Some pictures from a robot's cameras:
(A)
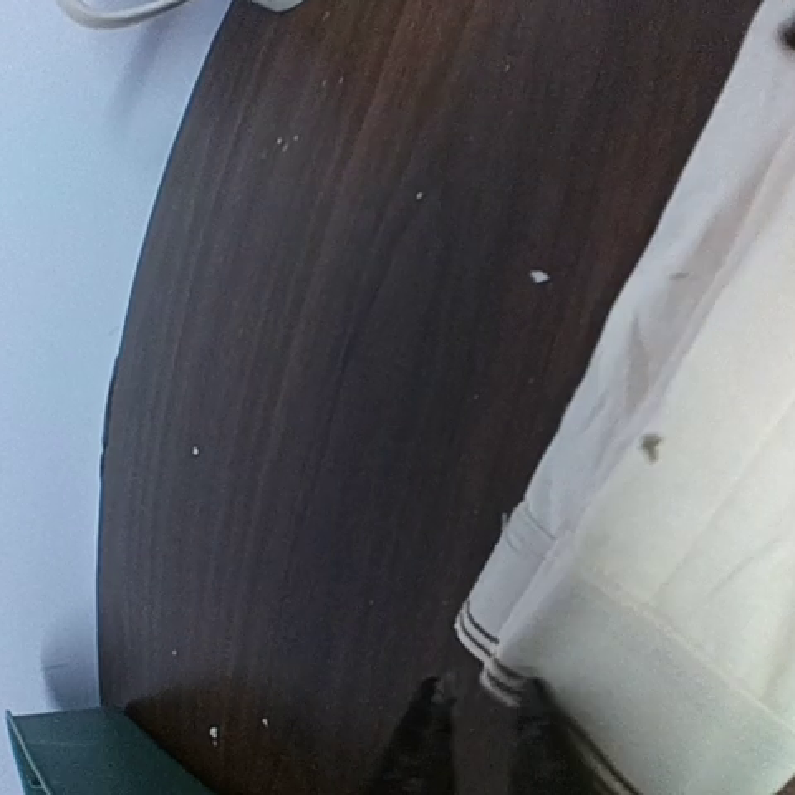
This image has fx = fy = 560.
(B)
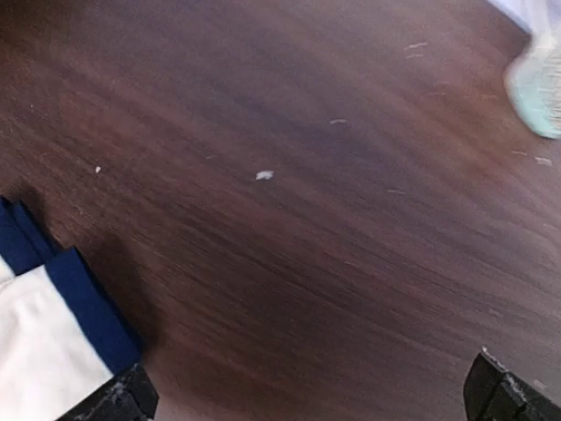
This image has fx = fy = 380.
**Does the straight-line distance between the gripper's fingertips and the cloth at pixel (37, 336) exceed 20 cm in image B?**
No

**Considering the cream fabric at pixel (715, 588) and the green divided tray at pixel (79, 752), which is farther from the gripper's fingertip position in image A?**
green divided tray

